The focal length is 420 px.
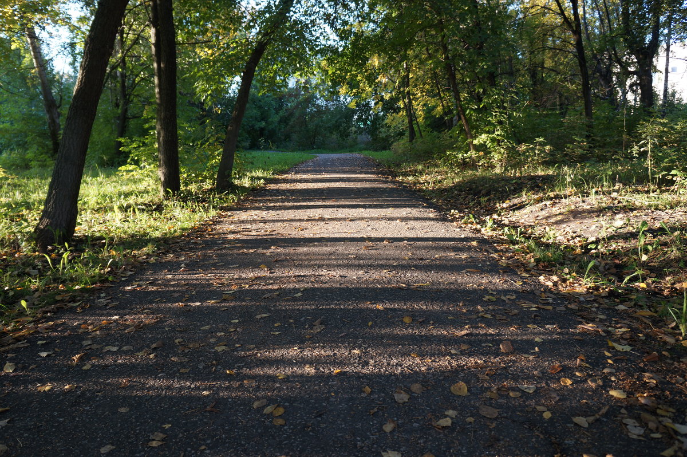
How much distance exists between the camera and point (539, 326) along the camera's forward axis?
3.70 m

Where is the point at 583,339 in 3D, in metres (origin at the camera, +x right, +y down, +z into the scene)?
(1.96, 0.90, 3.45)

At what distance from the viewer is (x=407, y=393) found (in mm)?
2785

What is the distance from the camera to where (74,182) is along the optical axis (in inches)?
255

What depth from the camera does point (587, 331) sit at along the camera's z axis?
141 inches

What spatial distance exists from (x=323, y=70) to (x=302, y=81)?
867mm

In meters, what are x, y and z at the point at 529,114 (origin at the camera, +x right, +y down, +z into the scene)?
(5.83, -3.58, 13.23)

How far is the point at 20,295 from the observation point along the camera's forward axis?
4676mm

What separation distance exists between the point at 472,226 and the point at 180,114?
13305 millimetres

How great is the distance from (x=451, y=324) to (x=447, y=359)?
2.00 feet

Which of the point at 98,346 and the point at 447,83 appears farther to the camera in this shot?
the point at 447,83

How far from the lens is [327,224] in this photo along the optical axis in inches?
315

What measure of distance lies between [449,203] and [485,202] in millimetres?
1004

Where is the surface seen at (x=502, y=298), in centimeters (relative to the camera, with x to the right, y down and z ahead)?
(163, 71, 433)

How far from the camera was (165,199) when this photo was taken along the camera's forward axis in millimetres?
10125

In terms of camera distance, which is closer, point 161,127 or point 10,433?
point 10,433

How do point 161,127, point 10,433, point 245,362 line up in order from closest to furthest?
point 10,433 < point 245,362 < point 161,127

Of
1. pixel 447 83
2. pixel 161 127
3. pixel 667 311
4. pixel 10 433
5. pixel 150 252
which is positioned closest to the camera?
pixel 10 433

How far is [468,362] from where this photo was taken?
3.13 meters

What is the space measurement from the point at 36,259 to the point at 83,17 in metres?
14.2

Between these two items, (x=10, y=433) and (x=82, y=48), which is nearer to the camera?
(x=10, y=433)

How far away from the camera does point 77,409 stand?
271cm

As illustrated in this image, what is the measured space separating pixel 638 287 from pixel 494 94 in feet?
29.8
